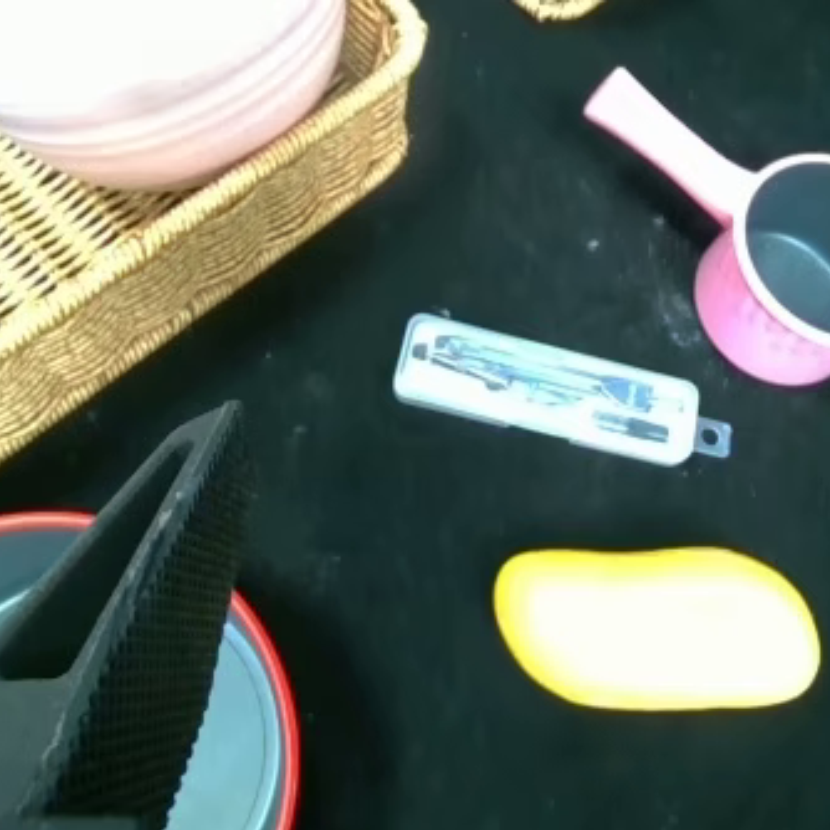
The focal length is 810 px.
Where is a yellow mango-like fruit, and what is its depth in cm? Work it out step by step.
Location: (667, 629)
Endpoints: (503, 632), (814, 626)
Span in the image = sqrt((814 - 503)**2 + (632 - 626)**2) = 311 px
Actual span ~ 11.2 cm
Depth = focal length * actual span / span in the image = 810 * 11.2 / 311 = 29.2 cm
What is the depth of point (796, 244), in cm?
37.9
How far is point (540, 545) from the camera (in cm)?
32.1
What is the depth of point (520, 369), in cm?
33.0
